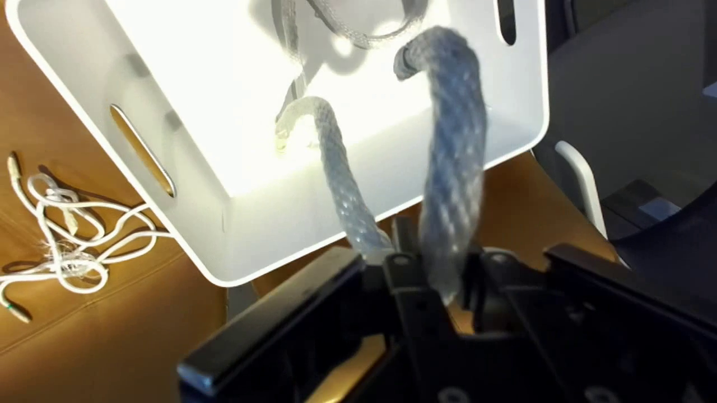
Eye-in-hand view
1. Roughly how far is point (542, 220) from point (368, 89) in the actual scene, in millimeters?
253 millimeters
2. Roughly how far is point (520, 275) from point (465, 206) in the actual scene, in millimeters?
29 millimeters
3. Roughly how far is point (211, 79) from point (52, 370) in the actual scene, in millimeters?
407 millimeters
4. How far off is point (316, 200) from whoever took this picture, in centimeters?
46.7 centimeters
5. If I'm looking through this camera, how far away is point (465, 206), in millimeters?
138 millimeters
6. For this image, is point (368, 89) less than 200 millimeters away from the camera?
no
